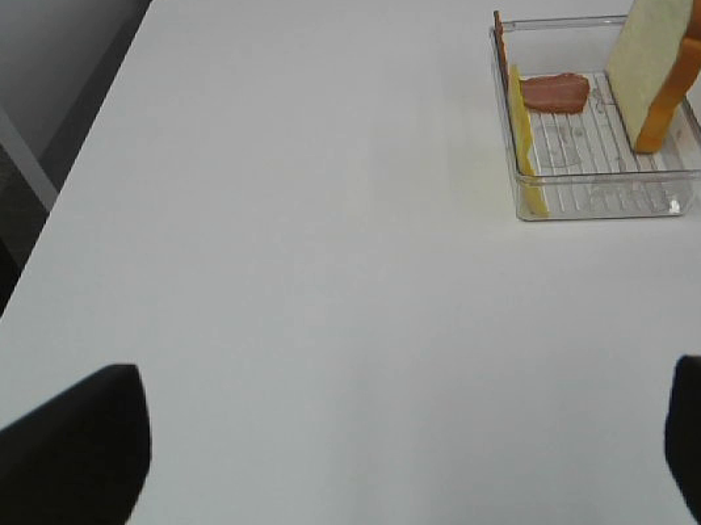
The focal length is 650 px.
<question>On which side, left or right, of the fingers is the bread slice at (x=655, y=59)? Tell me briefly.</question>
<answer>To center on the bread slice at (x=655, y=59), the arm must translate right.</answer>
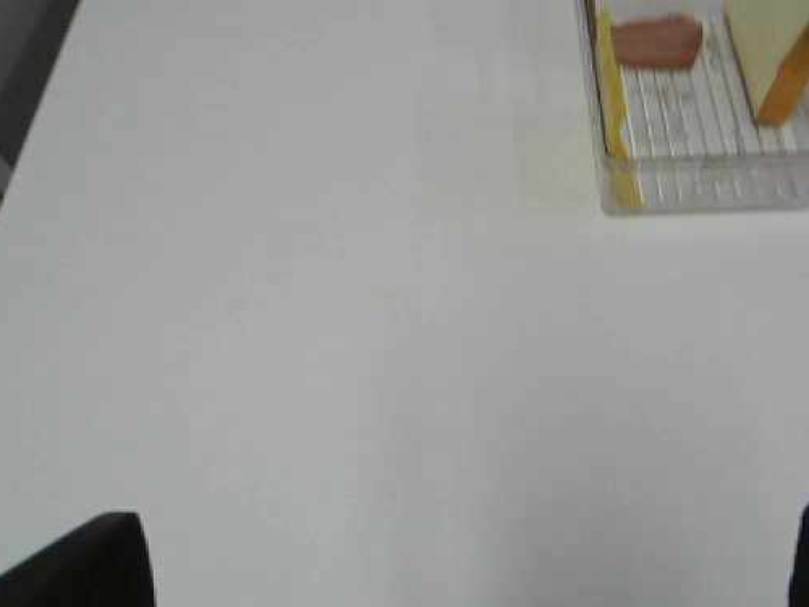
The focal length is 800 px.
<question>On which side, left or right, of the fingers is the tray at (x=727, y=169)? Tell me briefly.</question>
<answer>To center on the tray at (x=727, y=169), the arm must translate right.</answer>
